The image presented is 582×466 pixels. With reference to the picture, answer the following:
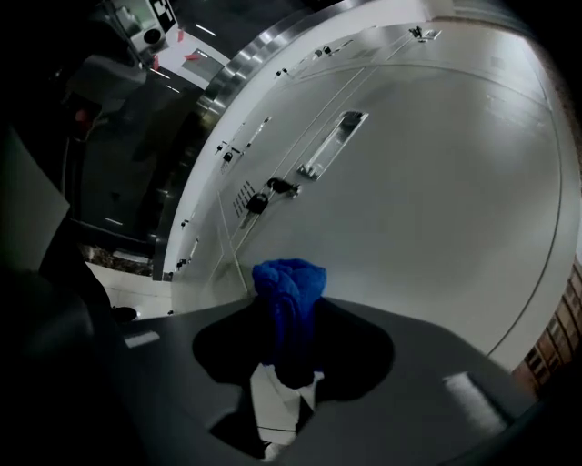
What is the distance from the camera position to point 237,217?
0.794 ft

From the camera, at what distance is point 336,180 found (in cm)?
12.3

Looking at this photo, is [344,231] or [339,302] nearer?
[339,302]

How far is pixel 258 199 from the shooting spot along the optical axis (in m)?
0.15

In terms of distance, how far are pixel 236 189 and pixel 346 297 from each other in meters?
0.29

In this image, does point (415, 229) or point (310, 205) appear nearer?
point (415, 229)

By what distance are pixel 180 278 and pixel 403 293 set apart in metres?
0.79

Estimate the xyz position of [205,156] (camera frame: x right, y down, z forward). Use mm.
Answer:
(-423, -369, 555)

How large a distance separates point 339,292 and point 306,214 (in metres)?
0.08

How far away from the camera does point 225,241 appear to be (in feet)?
0.82

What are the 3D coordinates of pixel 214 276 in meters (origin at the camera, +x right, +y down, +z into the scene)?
(-0.159, 0.092, 0.253)

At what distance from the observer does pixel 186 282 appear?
0.42 metres

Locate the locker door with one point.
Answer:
(436, 182)

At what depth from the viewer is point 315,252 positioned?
11.9 centimetres

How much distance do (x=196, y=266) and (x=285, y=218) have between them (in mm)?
367

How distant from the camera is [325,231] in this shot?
118mm

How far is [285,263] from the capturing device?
0.11 metres

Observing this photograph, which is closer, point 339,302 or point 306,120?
point 339,302
